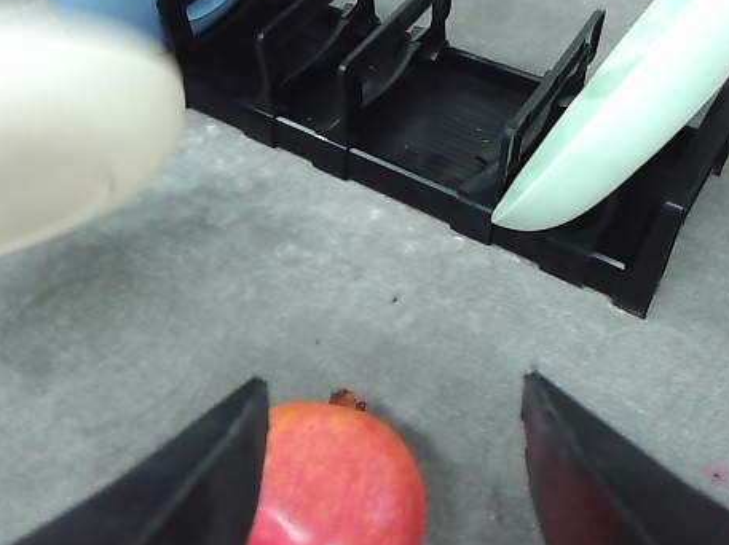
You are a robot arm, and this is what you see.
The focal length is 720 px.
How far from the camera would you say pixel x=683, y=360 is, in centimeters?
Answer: 32.3 centimeters
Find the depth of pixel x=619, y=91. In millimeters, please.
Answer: 221 millimeters
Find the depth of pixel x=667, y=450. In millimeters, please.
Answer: 301 millimeters
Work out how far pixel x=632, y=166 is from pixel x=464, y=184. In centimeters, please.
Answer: 13.2 centimeters
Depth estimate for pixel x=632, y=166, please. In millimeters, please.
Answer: 247 millimeters
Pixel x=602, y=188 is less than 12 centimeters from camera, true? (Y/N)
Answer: N
